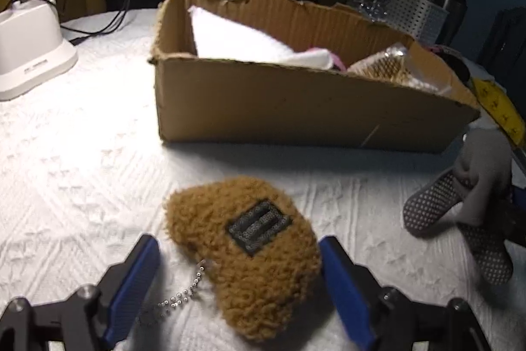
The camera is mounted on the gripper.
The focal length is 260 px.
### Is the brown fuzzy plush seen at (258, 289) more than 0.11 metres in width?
No

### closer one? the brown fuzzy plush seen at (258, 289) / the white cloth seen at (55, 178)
Closer: the brown fuzzy plush

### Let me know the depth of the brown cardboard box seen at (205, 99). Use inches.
The camera is 5.3 inches from the brown cardboard box seen at (205, 99).

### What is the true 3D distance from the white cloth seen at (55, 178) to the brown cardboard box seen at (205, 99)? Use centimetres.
That's roughly 10.5 centimetres.

